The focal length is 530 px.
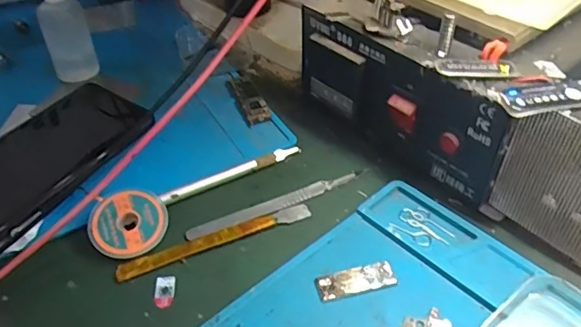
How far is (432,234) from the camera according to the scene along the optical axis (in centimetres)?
31.6

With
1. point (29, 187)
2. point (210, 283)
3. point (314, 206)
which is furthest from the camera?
point (29, 187)

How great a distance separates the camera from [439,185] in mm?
339

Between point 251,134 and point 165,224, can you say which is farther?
point 251,134

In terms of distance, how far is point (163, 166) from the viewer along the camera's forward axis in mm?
406

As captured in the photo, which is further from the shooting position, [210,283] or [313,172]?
[313,172]

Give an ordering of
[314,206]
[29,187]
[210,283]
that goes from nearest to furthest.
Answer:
[210,283] → [314,206] → [29,187]

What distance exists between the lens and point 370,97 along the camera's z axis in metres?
0.341

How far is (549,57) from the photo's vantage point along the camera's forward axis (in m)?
0.304

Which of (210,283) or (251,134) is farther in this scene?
(251,134)

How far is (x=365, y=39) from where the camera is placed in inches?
12.86

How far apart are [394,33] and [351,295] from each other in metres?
0.156

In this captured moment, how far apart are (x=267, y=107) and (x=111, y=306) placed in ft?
0.608

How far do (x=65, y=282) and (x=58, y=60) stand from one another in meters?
0.193

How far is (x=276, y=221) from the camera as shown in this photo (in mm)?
324

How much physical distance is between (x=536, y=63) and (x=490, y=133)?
0.049 m

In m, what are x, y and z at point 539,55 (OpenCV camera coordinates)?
(0.143, -0.062, 0.305)

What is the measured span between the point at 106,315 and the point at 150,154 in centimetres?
14.2

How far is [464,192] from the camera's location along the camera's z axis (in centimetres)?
32.2

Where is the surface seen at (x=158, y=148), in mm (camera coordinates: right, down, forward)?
(-98, -11, 393)

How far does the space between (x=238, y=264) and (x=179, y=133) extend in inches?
5.39

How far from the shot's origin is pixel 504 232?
1.045ft

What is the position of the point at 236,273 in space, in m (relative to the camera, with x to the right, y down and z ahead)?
(-0.031, 0.063, 0.300)
